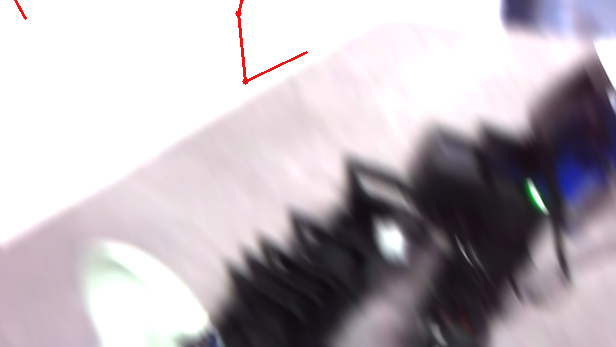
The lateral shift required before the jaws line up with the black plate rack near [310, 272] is 0.8 cm to the left.
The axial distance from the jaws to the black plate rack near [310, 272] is 33.2 cm.
